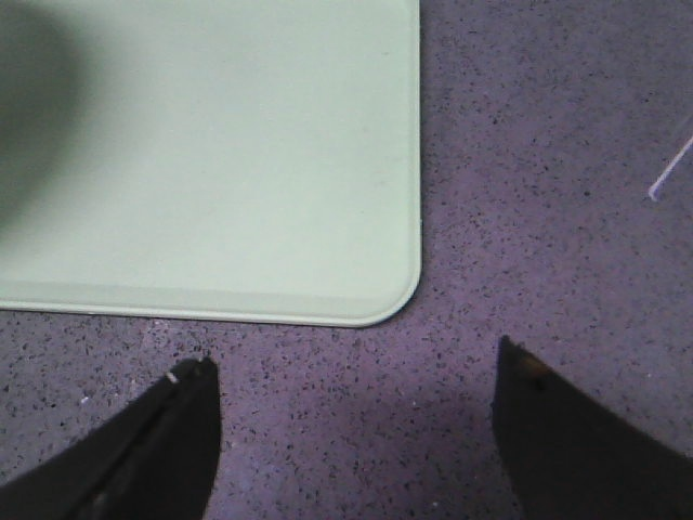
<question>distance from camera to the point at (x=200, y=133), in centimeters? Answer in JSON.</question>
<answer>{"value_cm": 32.5}</answer>
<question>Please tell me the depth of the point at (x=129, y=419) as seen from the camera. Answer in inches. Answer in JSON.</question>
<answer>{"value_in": 3.4}</answer>
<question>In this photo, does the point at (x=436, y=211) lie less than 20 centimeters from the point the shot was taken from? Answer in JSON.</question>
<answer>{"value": false}</answer>
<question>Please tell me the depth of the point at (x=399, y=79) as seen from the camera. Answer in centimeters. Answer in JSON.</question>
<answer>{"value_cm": 34.9}</answer>
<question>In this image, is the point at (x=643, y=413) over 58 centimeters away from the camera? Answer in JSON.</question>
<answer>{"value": false}</answer>
